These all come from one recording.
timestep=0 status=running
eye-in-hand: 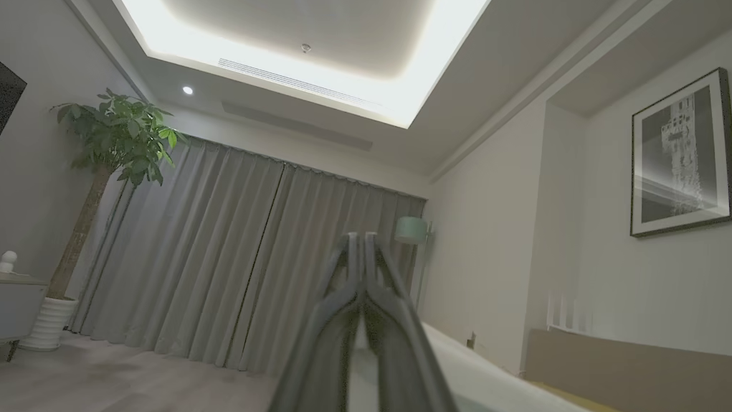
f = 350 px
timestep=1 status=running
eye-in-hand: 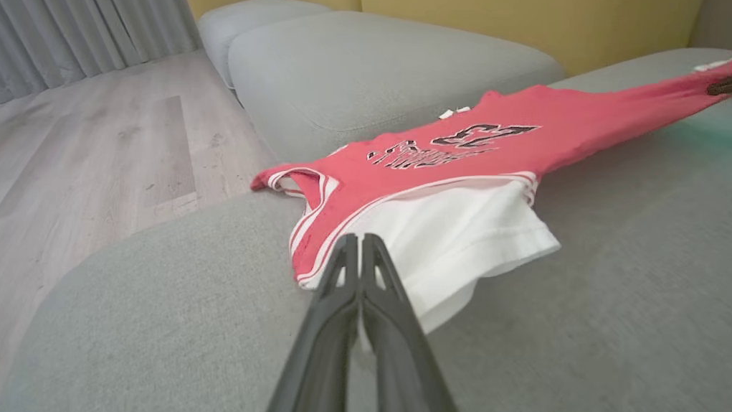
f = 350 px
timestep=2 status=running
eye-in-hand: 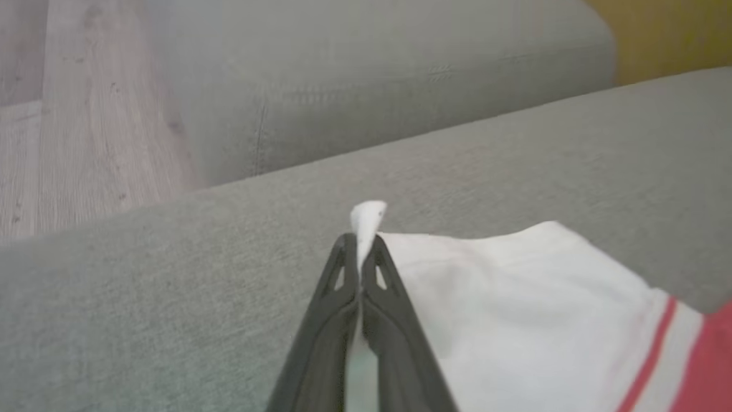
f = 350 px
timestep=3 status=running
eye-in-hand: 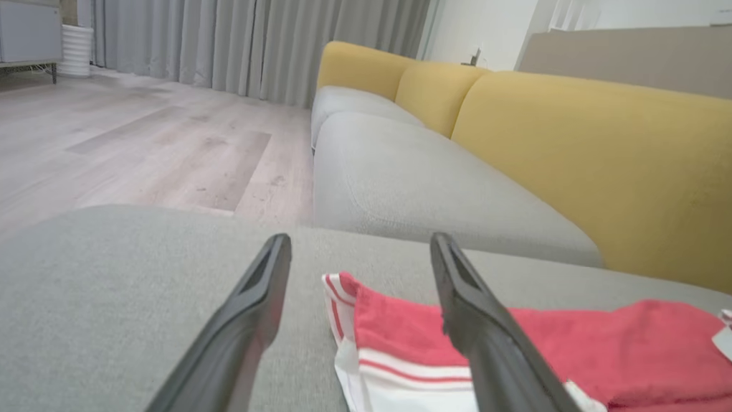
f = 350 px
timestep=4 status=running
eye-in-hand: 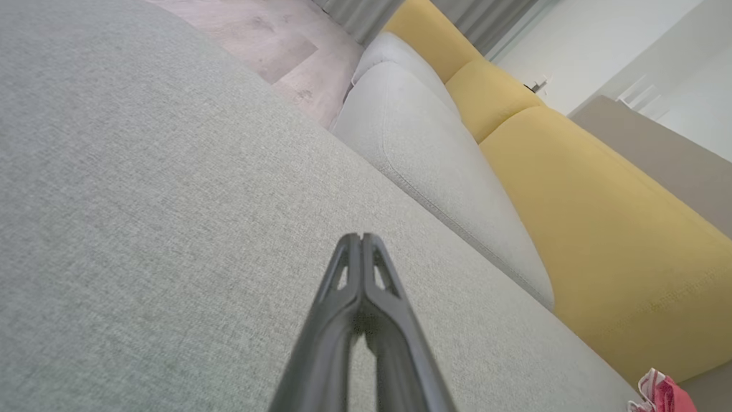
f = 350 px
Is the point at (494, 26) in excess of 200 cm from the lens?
Yes.

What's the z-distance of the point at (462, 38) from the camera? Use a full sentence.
The z-distance from the camera to the point at (462, 38) is 262 cm.

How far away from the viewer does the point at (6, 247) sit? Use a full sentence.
In camera coordinates, the point at (6, 247) has a depth of 12 cm.

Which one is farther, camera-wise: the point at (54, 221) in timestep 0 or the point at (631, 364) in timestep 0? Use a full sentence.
Of the point at (54, 221) in timestep 0 and the point at (631, 364) in timestep 0, the camera is farther from the point at (54, 221) in timestep 0.

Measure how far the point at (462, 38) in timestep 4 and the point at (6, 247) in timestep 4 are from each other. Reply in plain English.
Straight-line distance, the point at (462, 38) in timestep 4 to the point at (6, 247) in timestep 4: 292 cm.

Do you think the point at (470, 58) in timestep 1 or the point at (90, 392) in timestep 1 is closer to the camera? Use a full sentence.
Between the point at (470, 58) in timestep 1 and the point at (90, 392) in timestep 1, the one closer to the camera is the point at (90, 392) in timestep 1.

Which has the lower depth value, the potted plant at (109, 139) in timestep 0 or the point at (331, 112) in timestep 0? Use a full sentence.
Between the potted plant at (109, 139) in timestep 0 and the point at (331, 112) in timestep 0, the one that comes first in depth is the potted plant at (109, 139) in timestep 0.

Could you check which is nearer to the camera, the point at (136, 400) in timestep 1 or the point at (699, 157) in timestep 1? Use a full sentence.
In the depth comparison of the point at (136, 400) in timestep 1 and the point at (699, 157) in timestep 1, the closer one is the point at (136, 400) in timestep 1.

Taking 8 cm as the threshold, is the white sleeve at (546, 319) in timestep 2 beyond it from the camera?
Yes.

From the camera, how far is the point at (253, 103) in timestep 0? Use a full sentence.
The camera's distance to the point at (253, 103) in timestep 0 comes out to 325 cm.

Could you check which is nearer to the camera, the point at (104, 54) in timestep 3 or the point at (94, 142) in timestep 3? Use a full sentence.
In the comparison between the point at (104, 54) in timestep 3 and the point at (94, 142) in timestep 3, the closer to the camera is the point at (94, 142) in timestep 3.

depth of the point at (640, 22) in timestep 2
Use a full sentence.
The distance from the camera to the point at (640, 22) in timestep 2 is 50 cm.

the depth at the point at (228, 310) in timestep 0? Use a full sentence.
The distance from the camera to the point at (228, 310) in timestep 0 is 316 cm.

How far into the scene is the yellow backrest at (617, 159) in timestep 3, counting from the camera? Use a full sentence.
The camera sees the yellow backrest at (617, 159) in timestep 3 at a depth of 78 cm.

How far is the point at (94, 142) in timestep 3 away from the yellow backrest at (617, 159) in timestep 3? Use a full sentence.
Between the point at (94, 142) in timestep 3 and the yellow backrest at (617, 159) in timestep 3, the distance is 188 cm.

